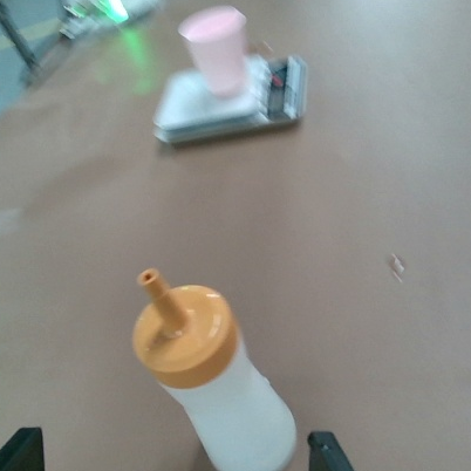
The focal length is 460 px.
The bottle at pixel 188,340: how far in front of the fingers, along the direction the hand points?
In the gripper's forward direction, the gap from the tips to the bottle at pixel 188,340 measures 2.4 in.
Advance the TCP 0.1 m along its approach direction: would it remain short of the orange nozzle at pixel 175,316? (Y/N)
N.
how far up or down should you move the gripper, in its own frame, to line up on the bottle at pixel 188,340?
In the end effector's frame, the vertical correction needed to align with the bottle at pixel 188,340 is 0.8 in up.
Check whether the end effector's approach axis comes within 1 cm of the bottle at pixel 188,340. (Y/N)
N.
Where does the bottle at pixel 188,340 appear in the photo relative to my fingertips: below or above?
The bottle at pixel 188,340 appears above the fingertips in the photo.
